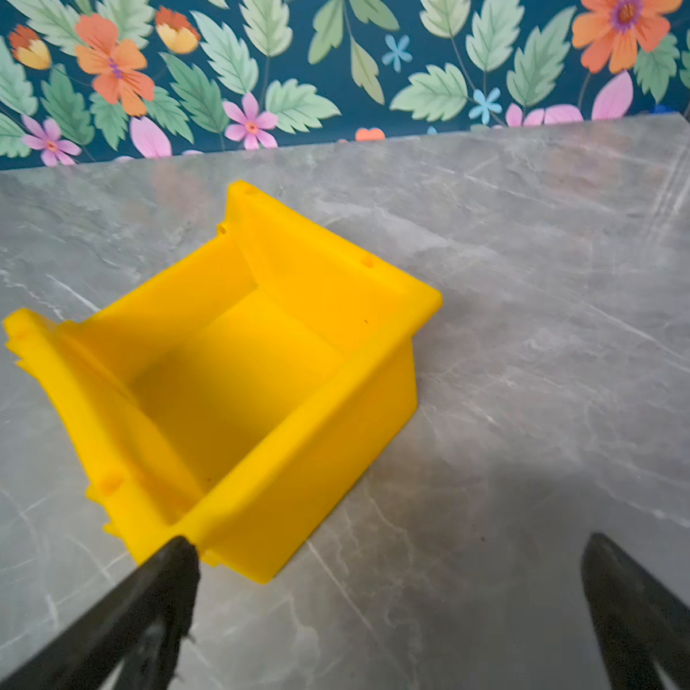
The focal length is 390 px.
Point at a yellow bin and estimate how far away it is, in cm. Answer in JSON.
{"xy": [230, 391], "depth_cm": 22.2}
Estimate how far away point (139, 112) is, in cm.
41.0
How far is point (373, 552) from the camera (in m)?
0.165
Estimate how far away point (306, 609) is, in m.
0.154
